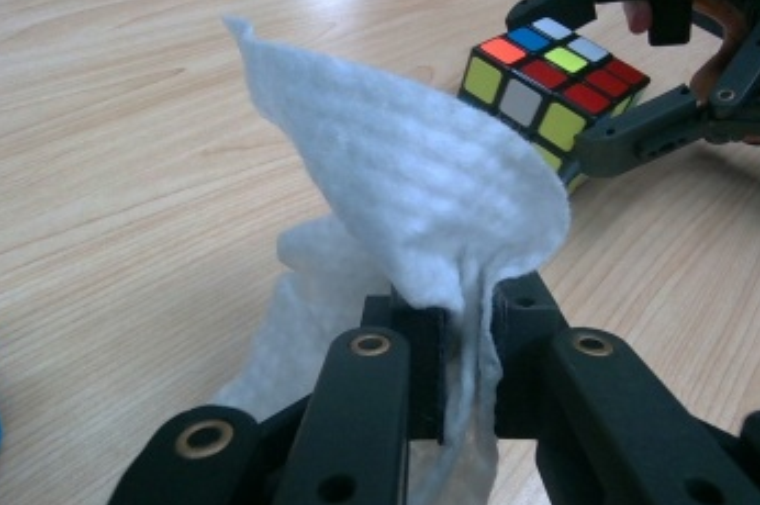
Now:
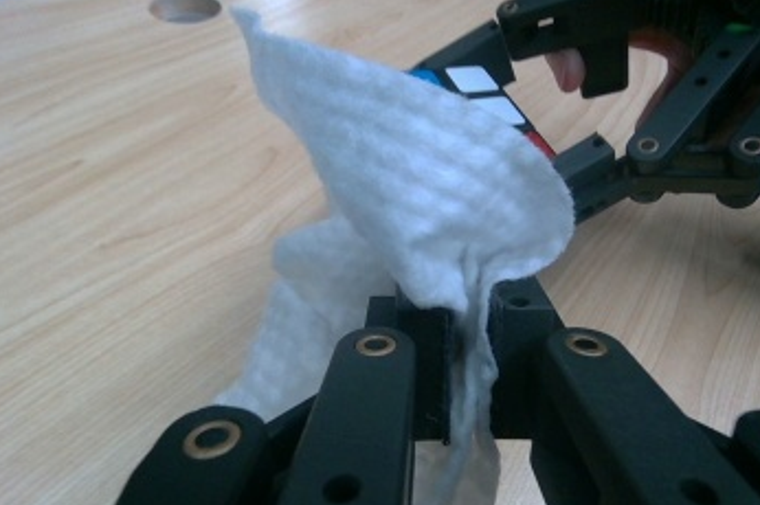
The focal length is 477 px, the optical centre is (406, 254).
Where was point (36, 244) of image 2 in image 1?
[138, 140]
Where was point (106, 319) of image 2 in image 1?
[209, 222]
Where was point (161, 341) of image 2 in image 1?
[265, 252]
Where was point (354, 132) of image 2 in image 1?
moved
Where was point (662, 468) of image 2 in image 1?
on the gripper
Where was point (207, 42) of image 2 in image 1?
out of view
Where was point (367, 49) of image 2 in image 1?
[464, 11]
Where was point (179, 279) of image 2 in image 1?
[281, 196]
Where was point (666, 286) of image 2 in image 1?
out of view
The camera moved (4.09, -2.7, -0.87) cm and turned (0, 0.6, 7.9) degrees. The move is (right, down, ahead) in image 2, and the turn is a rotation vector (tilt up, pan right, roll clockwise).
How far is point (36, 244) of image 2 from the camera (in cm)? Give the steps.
Same point in image 1: (138, 140)
Lens distortion: small
Corrected for the turn = (138, 140) rotated by (0, -0.6, -7.9) degrees = (118, 178)
Parallax in x = 118 − 36 = 82 px
Pixels from centre = 118 − 406 = -288 px
Depth = (focal length × move right − pixels from centre × move ahead) ÷ parallax = (477 × 4.09 − (-288) × (-0.87)) ÷ 82 = (1950.93 − 250.56) ÷ 82 = 1700.37 ÷ 82 = 20.7 cm
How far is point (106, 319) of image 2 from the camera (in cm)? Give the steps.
Same point in image 1: (209, 222)
Lens distortion: small
Corrected for the turn = (209, 222) rotated by (0, -0.6, -7.9) degrees = (201, 250)
Parallax in x = 201 − 106 = 95 px
Pixels from centre = 201 − 406 = -205 px
Depth = (focal length × move right − pixels from centre × move ahead) ÷ parallax = (477 × 4.09 − (-205) × (-0.87)) ÷ 95 = (1950.93 − 178.35) ÷ 95 = 1772.58 ÷ 95 = 18.7 cm
